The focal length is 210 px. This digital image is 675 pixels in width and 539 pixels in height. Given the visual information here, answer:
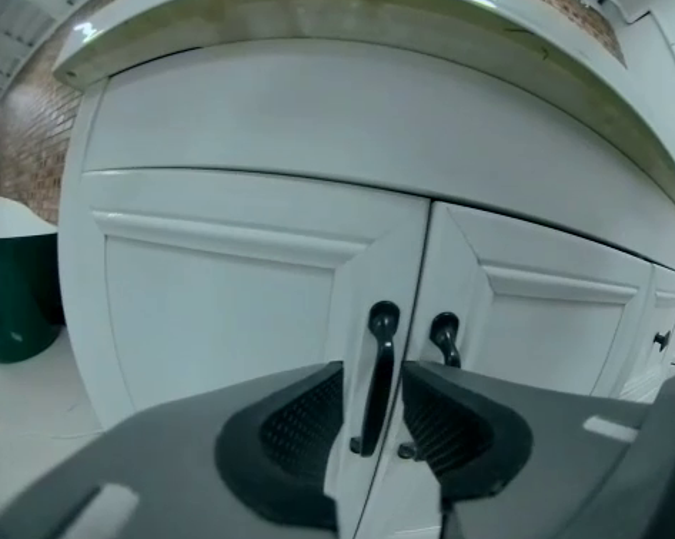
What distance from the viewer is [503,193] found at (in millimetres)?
102

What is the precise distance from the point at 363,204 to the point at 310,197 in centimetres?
2.9

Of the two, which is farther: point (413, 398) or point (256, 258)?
point (256, 258)

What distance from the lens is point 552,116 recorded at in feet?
0.276

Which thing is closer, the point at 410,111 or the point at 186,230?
the point at 410,111

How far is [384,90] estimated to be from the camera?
0.321ft

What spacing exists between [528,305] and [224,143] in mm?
223

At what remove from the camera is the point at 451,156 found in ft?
0.334

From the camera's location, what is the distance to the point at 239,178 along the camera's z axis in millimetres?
116

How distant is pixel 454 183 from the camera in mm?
105

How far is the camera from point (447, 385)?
8.1cm

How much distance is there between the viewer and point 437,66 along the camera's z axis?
90mm

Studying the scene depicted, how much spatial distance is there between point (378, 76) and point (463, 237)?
10.7cm

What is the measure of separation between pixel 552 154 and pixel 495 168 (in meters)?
0.055

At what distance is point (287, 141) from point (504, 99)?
13.9 centimetres

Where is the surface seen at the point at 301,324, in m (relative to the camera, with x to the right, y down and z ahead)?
(-0.023, 0.034, 0.135)

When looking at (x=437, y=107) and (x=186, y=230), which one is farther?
(x=186, y=230)

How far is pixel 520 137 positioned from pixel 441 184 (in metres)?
0.068

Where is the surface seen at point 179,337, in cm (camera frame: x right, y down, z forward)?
(-11.6, 4.9, 14.1)

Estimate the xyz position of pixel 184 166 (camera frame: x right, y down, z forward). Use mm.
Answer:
(-98, -63, 117)

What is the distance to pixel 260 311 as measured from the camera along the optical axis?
0.455ft
